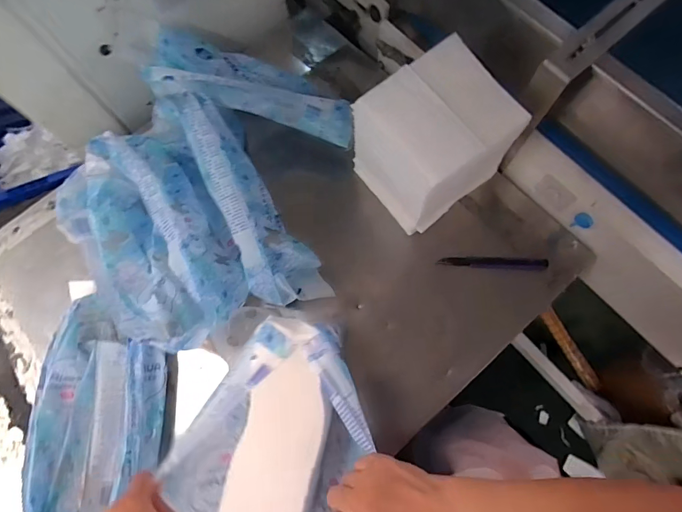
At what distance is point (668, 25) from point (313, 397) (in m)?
0.939

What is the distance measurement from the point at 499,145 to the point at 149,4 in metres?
0.566

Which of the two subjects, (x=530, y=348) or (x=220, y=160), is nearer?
(x=220, y=160)

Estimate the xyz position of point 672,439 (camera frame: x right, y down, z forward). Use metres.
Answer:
(0.827, 0.457, 0.981)

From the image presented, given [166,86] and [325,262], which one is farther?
[325,262]

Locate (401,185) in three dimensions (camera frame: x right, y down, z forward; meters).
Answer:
(0.083, -0.097, 0.540)

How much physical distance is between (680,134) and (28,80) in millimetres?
848

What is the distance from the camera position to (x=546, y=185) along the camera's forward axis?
0.597 meters

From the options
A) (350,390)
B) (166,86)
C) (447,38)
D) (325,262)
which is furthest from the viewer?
(325,262)

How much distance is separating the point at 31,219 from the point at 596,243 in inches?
36.85

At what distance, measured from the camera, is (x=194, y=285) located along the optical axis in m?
0.503

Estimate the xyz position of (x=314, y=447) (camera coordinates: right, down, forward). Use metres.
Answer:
(-0.028, 0.204, 0.419)

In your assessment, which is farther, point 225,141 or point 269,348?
point 225,141

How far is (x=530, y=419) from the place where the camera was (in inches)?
51.24

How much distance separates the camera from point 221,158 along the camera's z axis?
0.524 metres

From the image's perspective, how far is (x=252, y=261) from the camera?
51.8 cm

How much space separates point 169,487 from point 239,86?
541mm

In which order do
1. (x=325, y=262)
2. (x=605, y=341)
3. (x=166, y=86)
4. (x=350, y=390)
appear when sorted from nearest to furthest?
(x=350, y=390) < (x=166, y=86) < (x=325, y=262) < (x=605, y=341)

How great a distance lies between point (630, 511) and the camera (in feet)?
0.943

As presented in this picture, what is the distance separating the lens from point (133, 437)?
1.743 feet

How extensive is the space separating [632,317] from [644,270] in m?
0.129

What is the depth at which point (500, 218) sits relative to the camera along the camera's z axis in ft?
2.100

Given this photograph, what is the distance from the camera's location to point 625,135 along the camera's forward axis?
1.907 ft
